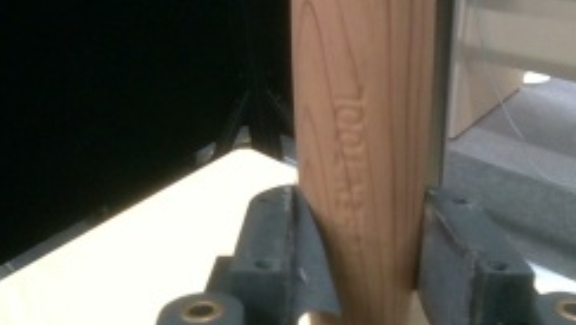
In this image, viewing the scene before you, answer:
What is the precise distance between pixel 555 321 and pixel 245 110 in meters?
1.52

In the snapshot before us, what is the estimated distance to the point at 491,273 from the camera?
0.240 ft

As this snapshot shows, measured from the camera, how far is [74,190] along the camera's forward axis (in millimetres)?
1196

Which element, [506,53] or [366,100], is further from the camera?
[506,53]

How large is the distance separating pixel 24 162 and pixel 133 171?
0.28 meters

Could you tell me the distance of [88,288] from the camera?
53.4 centimetres

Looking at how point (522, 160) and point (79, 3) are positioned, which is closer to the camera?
point (79, 3)

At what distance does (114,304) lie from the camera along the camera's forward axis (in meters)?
0.51

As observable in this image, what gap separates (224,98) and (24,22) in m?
0.58

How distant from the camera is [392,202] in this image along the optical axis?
3.61 inches

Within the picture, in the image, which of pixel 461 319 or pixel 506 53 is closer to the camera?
pixel 461 319

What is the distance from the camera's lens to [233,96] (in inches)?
59.59

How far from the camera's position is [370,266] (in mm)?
96

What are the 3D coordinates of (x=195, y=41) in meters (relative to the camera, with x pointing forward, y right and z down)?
(1.342, -0.233, -0.306)

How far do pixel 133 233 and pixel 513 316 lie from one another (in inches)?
22.48

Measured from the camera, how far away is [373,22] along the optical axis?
8.2cm

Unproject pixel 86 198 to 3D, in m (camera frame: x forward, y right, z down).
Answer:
(1.228, -0.472, 0.085)
